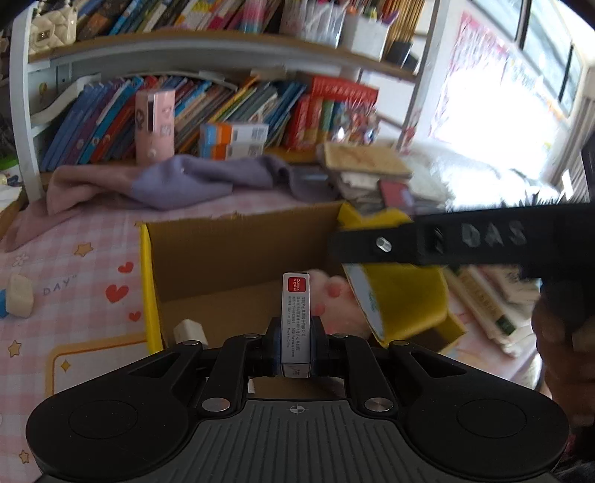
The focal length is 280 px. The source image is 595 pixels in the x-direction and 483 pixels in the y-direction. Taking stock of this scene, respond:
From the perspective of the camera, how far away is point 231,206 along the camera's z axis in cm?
50.5

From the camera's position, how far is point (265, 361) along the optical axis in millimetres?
94

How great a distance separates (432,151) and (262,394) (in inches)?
45.05

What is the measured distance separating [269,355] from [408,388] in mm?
50

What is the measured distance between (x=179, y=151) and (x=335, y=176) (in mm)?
353

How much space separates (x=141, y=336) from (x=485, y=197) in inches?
50.57

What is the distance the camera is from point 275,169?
21.86 inches

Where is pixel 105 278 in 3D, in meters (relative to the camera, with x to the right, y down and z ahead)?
(-0.267, 0.031, 0.316)

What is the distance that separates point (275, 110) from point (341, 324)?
0.546 metres

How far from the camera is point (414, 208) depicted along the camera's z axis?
1.656ft

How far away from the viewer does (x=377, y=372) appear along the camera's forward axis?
7.4 cm

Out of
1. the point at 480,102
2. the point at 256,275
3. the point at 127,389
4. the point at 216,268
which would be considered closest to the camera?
the point at 127,389

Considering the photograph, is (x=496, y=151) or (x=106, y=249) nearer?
(x=106, y=249)

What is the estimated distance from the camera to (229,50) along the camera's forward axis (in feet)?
1.809

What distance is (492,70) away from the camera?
36.90 inches

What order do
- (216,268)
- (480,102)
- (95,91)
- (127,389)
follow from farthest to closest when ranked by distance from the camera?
(480,102), (95,91), (216,268), (127,389)

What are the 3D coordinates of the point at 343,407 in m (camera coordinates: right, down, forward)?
(0.010, 0.036, 0.059)

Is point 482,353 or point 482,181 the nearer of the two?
point 482,353

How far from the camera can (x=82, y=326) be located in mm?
253

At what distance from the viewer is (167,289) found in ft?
0.989

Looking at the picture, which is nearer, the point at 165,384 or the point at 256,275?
the point at 165,384

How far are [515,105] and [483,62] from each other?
516mm

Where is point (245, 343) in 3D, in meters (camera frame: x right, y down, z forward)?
(-0.018, 0.030, 0.092)
